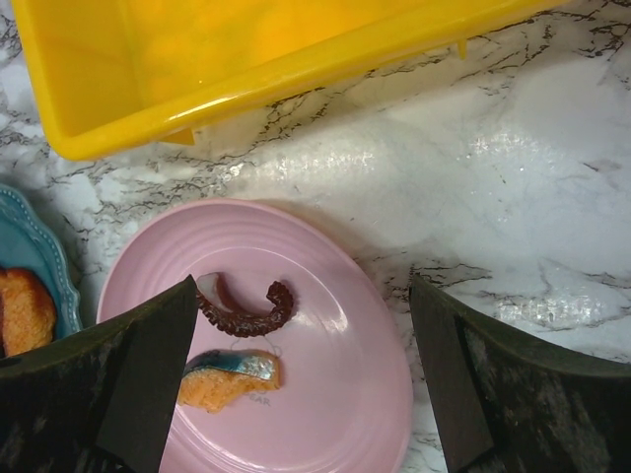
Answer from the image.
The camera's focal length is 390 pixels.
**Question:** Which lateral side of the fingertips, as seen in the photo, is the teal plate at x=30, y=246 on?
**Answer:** Left.

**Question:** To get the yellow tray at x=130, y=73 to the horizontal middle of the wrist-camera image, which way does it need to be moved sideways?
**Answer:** Right.

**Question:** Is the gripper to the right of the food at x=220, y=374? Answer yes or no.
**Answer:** Yes.

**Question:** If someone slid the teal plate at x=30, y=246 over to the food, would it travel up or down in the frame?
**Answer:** Down.

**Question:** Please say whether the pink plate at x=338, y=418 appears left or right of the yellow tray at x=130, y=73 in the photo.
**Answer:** Right.

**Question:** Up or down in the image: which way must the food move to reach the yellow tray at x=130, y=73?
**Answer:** Up.

